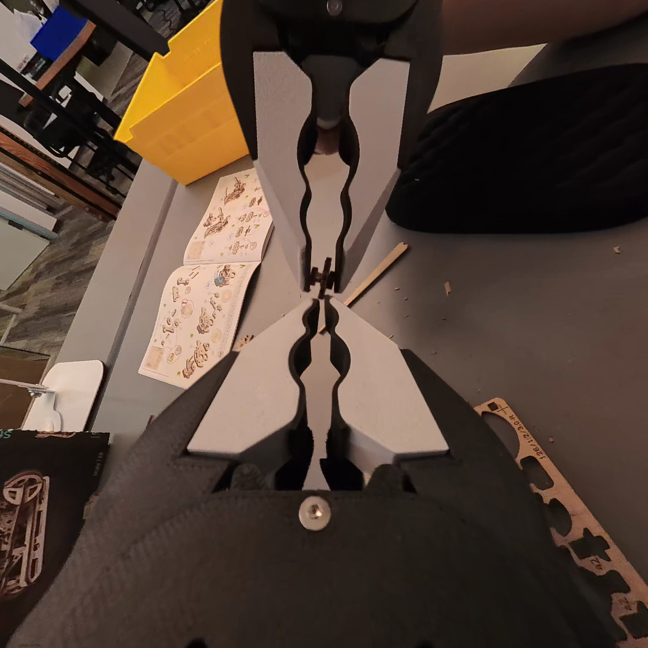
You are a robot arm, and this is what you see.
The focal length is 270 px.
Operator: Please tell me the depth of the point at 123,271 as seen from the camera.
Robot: 17.8 inches.
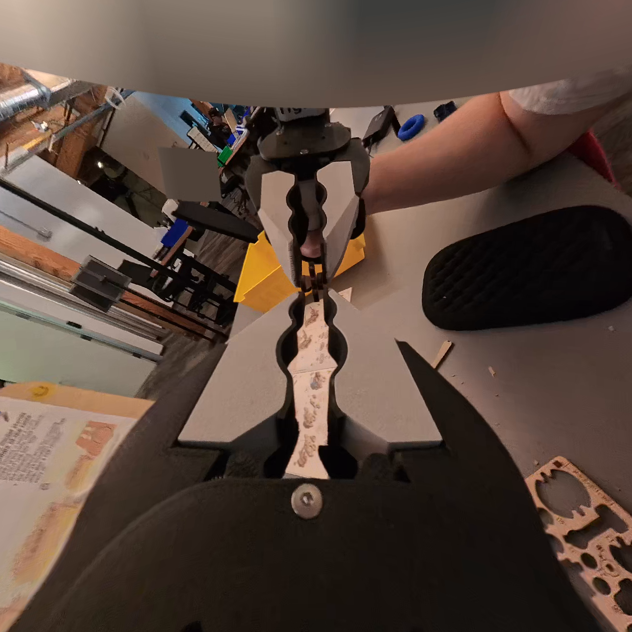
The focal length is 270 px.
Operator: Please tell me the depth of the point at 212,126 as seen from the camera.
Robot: 166.6 inches.
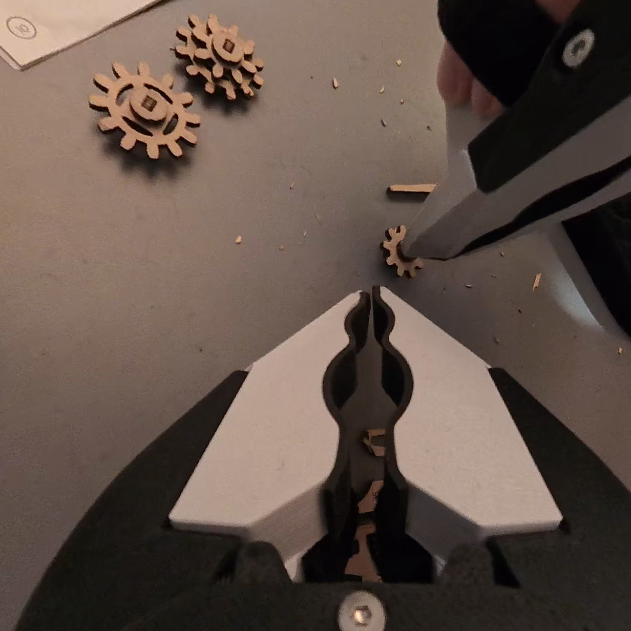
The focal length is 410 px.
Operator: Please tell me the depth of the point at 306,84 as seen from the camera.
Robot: 6.8 inches.
